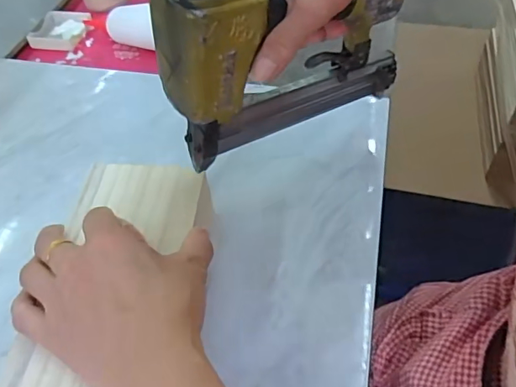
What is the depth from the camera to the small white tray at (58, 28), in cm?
71.2
